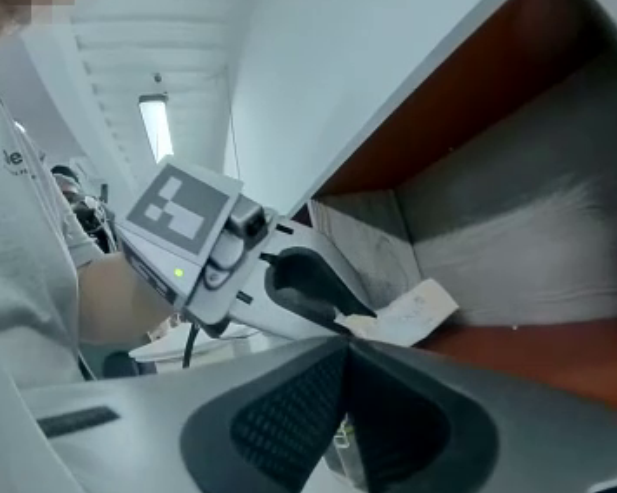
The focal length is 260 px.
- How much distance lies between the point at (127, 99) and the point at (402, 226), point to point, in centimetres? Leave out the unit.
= 256.8
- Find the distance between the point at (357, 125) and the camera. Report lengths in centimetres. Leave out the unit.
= 41.8
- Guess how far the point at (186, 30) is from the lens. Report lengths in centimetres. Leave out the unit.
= 137.9
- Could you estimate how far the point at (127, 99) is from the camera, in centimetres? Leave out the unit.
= 186.3
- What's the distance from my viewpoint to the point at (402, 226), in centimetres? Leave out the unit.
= 33.9
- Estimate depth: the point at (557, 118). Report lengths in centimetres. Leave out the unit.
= 13.9
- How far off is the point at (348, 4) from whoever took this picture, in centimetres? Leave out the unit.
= 35.6
